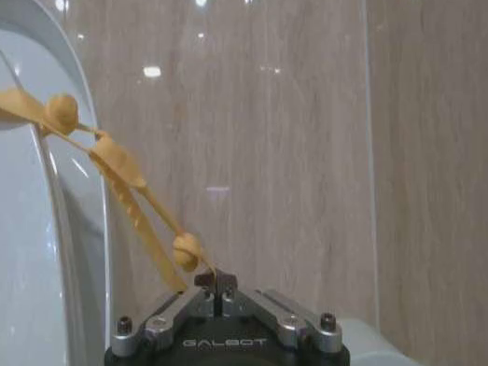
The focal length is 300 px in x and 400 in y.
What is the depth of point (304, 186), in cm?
40.9
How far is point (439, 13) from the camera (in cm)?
33.3
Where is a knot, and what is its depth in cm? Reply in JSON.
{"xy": [62, 116], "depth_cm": 15.7}
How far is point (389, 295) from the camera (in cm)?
38.4
